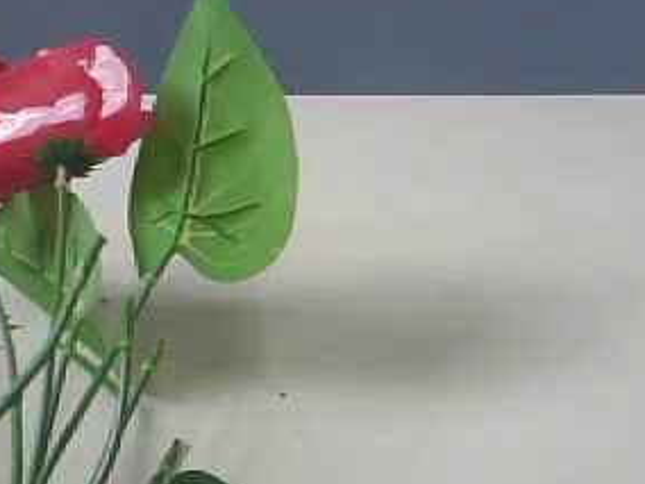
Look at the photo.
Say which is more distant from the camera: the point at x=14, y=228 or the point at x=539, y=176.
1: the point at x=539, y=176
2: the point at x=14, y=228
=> 1: the point at x=539, y=176
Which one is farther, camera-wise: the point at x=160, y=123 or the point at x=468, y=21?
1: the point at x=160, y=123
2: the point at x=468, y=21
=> 2: the point at x=468, y=21
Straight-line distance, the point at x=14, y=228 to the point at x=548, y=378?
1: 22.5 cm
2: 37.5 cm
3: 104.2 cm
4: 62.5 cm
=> 1: 22.5 cm
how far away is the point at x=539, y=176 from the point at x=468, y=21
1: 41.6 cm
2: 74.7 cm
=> 1: 41.6 cm
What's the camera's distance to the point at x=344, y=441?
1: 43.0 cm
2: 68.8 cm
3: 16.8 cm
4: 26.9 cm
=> 1: 43.0 cm
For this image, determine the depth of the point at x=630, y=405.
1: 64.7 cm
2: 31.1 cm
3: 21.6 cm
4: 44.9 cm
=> 4: 44.9 cm
